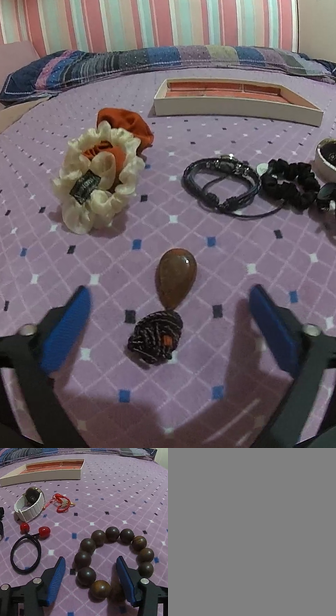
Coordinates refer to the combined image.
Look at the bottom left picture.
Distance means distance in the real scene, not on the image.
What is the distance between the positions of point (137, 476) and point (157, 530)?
13.77 inches

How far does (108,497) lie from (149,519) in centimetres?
10.3

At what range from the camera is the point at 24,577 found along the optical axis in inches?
4.37

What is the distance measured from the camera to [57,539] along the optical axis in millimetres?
152

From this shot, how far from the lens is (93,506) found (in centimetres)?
20.9

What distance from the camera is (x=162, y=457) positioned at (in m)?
0.969

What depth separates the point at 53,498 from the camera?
0.766 ft

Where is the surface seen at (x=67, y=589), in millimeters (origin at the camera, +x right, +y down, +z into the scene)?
(-17, 59, 107)

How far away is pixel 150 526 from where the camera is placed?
170 millimetres

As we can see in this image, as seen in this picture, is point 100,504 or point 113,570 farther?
point 100,504

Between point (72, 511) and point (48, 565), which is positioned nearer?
point (48, 565)

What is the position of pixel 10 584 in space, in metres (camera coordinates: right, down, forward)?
(-0.086, 0.061, 0.104)

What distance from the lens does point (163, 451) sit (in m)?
0.906

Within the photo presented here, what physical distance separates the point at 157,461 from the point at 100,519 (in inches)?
58.79

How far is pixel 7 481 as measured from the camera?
13.30 inches

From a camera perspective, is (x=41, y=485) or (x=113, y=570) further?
(x=41, y=485)

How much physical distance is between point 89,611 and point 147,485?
40.2 centimetres
